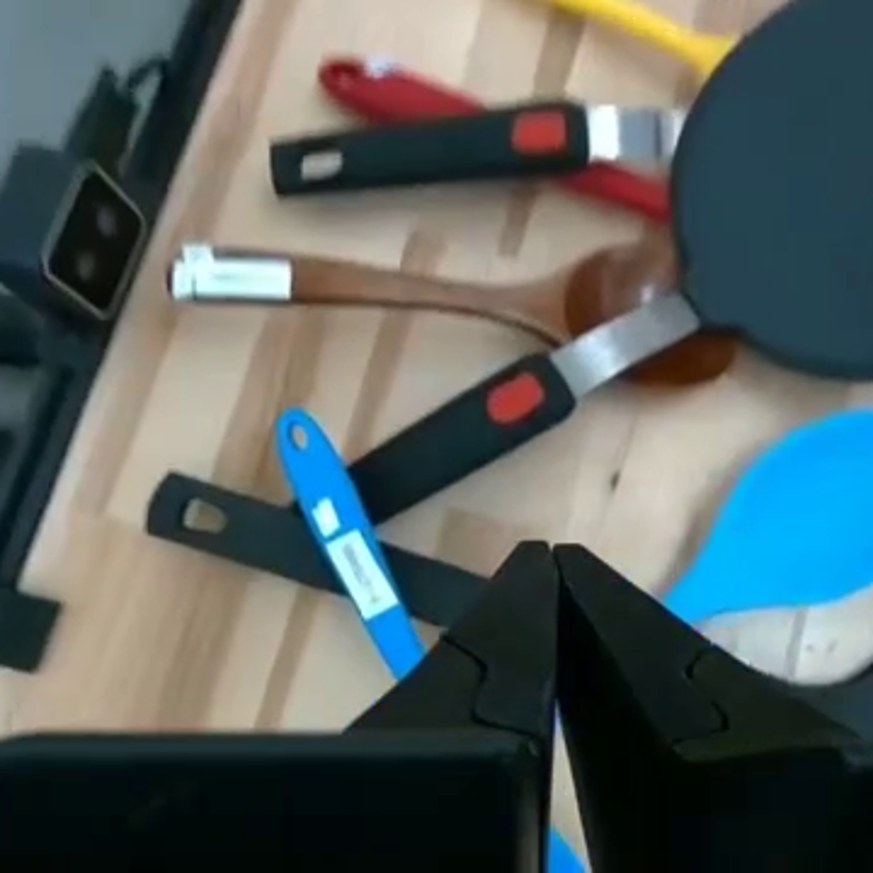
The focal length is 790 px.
(1) Please tell me how long the black handle located at (517, 141) is.
Solution: 11.8 cm
(2) Can you tell how far the black handle located at (517, 141) is from the camera?
Solution: 28.7 cm
(3) Tell me how wide the black handle located at (517, 141) is.
Solution: 2.2 cm
